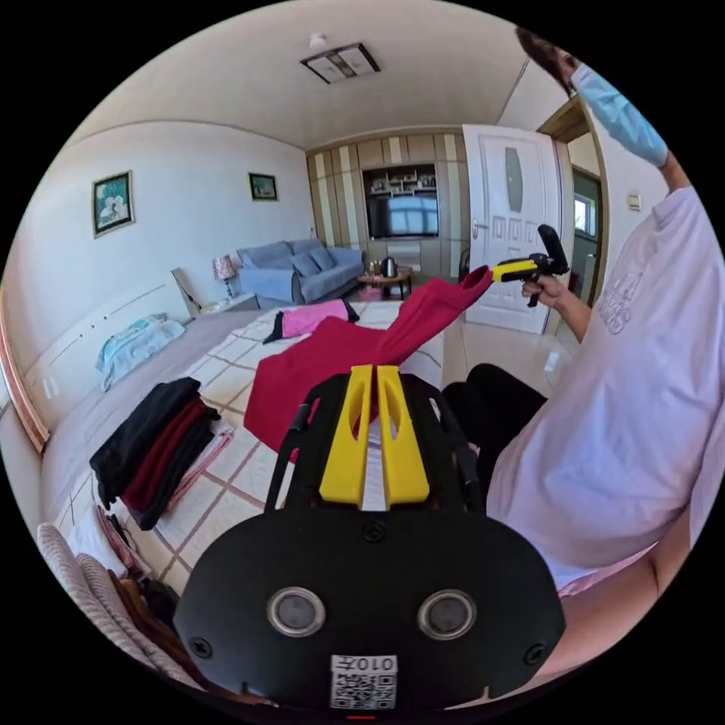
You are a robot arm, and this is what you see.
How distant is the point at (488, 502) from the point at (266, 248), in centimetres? 316.2 centimetres.
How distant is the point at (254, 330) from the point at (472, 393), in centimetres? 103.3 centimetres.
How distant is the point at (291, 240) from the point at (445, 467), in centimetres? 388.0 centimetres.
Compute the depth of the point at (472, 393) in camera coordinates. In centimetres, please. 58.3 centimetres.
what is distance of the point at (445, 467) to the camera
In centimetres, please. 6.8 centimetres.
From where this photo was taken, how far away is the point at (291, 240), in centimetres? 302.4 centimetres.
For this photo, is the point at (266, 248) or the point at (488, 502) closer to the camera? The point at (488, 502).
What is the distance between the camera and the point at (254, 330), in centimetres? 101.4 centimetres.
